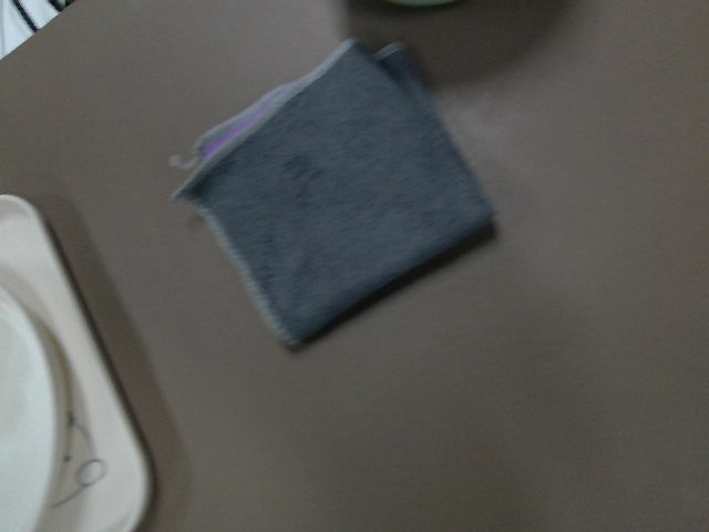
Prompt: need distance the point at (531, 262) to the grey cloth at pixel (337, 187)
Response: 103 mm

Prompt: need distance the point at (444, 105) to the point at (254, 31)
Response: 125 mm

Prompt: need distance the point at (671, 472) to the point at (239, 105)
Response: 284 mm

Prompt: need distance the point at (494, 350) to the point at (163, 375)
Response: 177 mm

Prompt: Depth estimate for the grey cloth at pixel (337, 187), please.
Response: 265 mm

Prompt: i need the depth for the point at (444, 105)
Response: 268 mm

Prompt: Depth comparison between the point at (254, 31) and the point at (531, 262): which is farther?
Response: the point at (254, 31)

